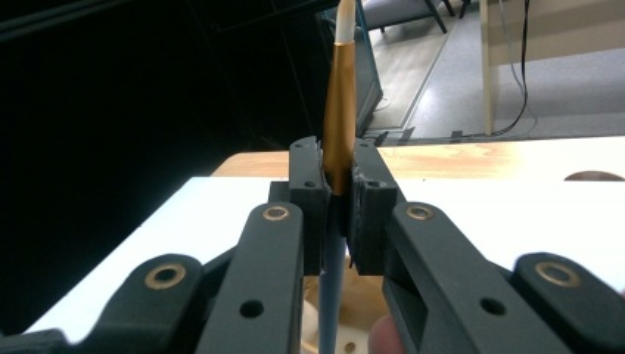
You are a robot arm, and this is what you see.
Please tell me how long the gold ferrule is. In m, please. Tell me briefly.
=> It measures roughly 0.042 metres.
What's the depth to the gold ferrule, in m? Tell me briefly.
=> Estimated at 0.090 metres.
